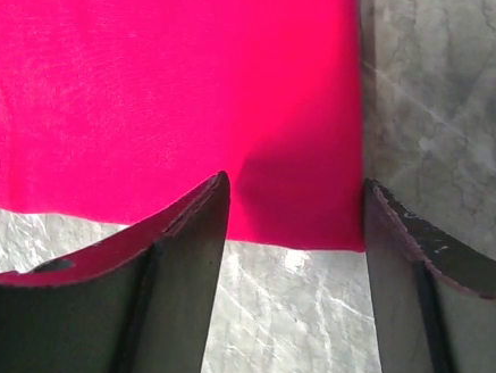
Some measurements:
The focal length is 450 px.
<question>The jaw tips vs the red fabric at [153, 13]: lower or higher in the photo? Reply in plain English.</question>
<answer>In the photo, the jaw tips appear lower than the red fabric at [153, 13].</answer>
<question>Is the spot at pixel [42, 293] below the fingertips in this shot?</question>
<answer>Yes.</answer>
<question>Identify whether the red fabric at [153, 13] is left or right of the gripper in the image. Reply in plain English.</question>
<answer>Left, that's it.</answer>
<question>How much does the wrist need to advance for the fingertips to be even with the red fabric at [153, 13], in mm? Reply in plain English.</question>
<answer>71 millimetres or so.</answer>
